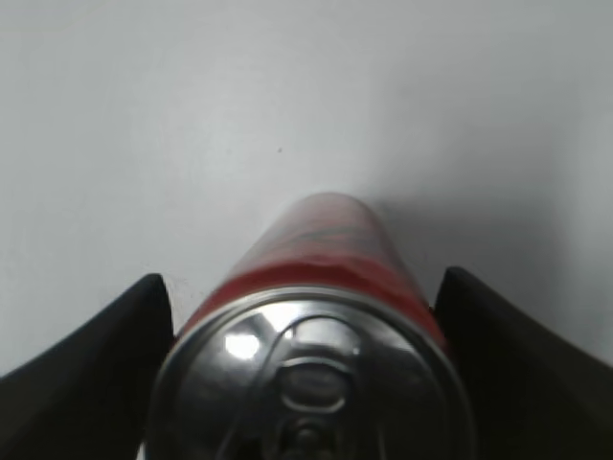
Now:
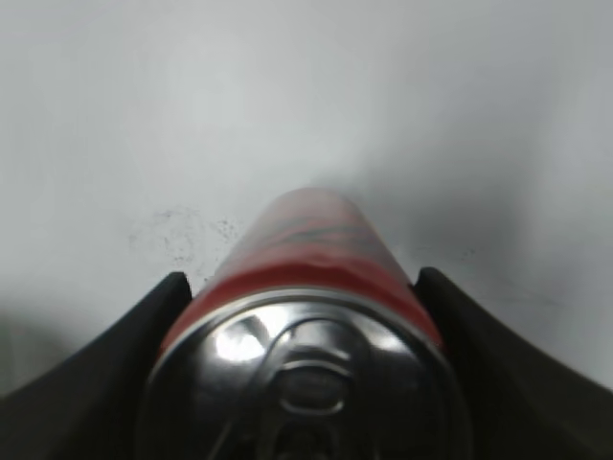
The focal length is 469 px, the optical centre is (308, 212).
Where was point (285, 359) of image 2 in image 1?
moved
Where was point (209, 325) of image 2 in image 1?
moved
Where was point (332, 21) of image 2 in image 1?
[335, 41]
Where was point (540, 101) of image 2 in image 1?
[599, 119]
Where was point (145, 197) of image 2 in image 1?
[122, 265]
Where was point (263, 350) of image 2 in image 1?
moved
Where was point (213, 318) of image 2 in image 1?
moved
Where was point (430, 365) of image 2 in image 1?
on the gripper
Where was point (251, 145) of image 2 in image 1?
[246, 194]
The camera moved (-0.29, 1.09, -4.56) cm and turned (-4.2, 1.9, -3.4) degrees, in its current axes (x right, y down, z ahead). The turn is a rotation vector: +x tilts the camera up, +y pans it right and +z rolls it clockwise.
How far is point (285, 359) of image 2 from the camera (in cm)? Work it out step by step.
In image 1: it moved, so can't triangulate
Estimated depth ≈ 7.6 cm
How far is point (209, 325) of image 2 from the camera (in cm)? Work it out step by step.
In image 1: it moved, so can't triangulate
Estimated depth ≈ 7.8 cm
